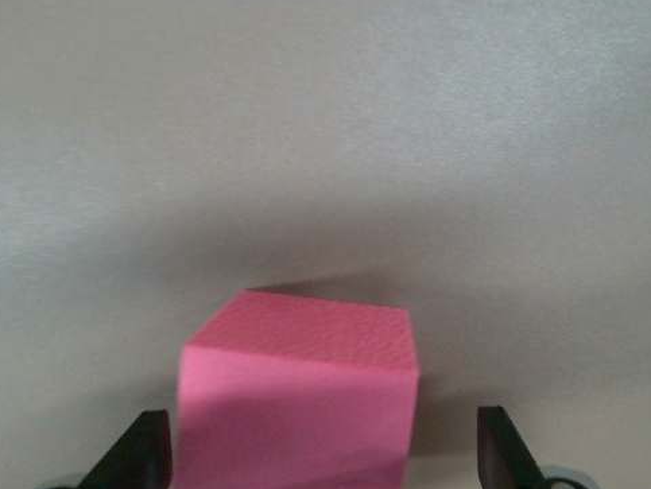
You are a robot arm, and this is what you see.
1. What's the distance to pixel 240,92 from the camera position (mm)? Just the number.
177
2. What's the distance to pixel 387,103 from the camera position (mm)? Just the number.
172
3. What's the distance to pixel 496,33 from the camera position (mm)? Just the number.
164
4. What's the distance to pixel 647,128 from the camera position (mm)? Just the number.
163
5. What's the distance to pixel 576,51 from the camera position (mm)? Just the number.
162
